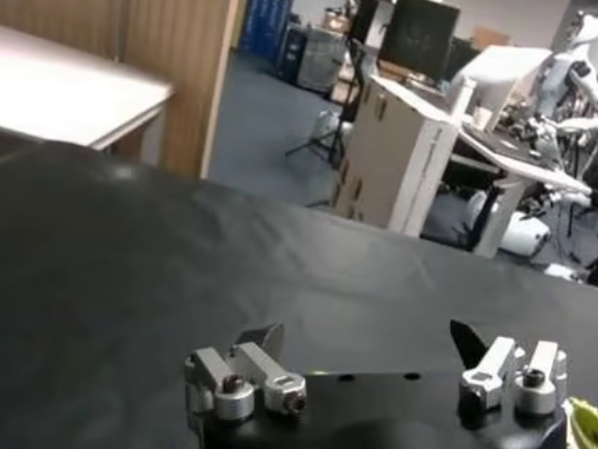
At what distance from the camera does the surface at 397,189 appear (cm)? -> About 131.1 centimetres
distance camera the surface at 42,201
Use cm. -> About 49.4 centimetres
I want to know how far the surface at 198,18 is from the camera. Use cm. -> About 106.4 centimetres
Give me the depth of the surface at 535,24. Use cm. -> About 576.0 centimetres
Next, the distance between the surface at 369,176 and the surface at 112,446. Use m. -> About 1.377 metres
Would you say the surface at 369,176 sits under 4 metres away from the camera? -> Yes
